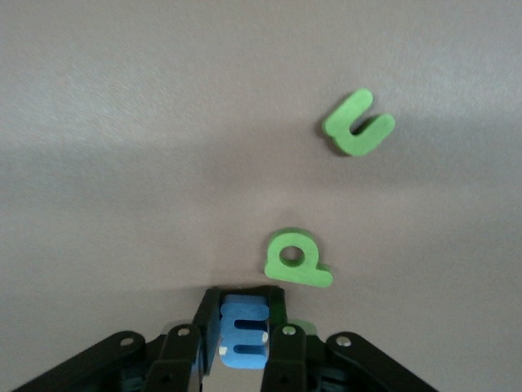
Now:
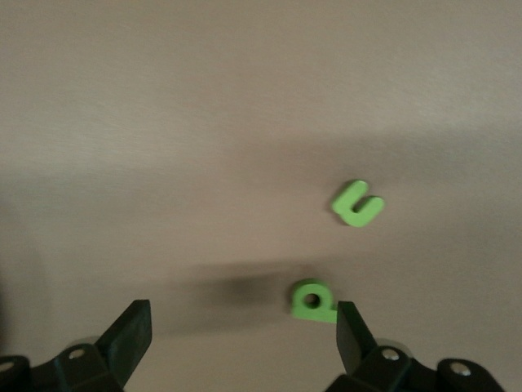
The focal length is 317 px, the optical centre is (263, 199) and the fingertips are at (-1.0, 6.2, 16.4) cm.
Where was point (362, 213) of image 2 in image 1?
[363, 136]
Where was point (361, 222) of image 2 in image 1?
[362, 149]
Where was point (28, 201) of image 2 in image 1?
out of view
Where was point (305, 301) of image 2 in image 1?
[283, 256]
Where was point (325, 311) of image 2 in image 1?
[309, 271]
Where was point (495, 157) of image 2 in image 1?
out of view
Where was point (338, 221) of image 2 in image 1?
[330, 147]
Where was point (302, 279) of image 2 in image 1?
[280, 228]
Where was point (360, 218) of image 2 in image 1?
[360, 143]
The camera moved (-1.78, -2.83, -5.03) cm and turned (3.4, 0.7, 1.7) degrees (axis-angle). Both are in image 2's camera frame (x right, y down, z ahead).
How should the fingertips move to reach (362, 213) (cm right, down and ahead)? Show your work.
Match in image 1: (363, 136)
Lens distortion: small
Without the rotation = (363, 136) rotated by (-3.4, -0.7, -1.7) degrees = (356, 153)
Shift in y = 153 - 213 = -60 px
Pixels from centre = 153 - 199 = -46 px
Depth = (focal length · move down - pixels from centre · move ahead) / shift = (317 · (-2.83) - (-46) · (-5.03)) / (-60) = (-897.11 - 231.38) / (-60) = -1128.49 / (-60) = 18.8 cm
Right of the camera = (x - centre x) · depth / focal length = (362 - 263) · 18.8 / 317 = 5.9 cm
Down from the camera = (y - centre y) · depth / focal length = (213 - 199) · 18.8 / 317 = 0.8 cm
Offset = (right, down, depth) - fingertips = (5.9, 0.8, 18.8) - (-1.0, 6.2, 16.4) = (6.9, -5.4, 2.4) cm
Between the fingers? no
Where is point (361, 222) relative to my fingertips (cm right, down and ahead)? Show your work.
Match in image 1: (362, 149)
Lens distortion: small
Without the rotation = (362, 149) rotated by (-3.4, -0.7, -1.7) degrees = (356, 165)
Shift in y = 165 - 222 = -57 px
Pixels from centre = 165 - 199 = -34 px
Depth = (focal length · move down - pixels from centre · move ahead) / shift = (317 · (-2.83) - (-34) · (-5.03)) / (-57) = (-897.11 - 171.02) / (-57) = -1068.13 / (-57) = 18.7 cm
Right of the camera = (x - centre x) · depth / focal length = (361 - 263) · 18.7 / 317 = 5.8 cm
Down from the camera = (y - centre y) · depth / focal length = (222 - 199) · 18.7 / 317 = 1.4 cm
Offset = (right, down, depth) - fingertips = (5.8, 1.4, 18.7) - (-1.0, 6.2, 16.4) = (6.8, -4.8, 2.3) cm
Between the fingers? no
